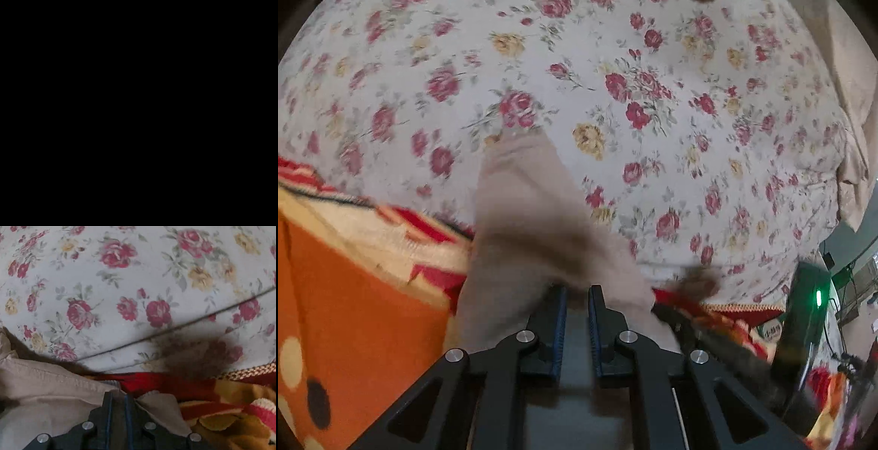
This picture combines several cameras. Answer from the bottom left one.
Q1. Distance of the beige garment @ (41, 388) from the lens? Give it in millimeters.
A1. ~107 millimeters.

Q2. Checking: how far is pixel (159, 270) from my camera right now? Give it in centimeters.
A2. ~10.3 centimeters.

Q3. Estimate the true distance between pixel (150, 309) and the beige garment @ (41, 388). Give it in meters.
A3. ~0.119 meters.

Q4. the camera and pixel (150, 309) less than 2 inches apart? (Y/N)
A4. N.

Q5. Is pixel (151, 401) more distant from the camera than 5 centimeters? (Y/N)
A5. Y.

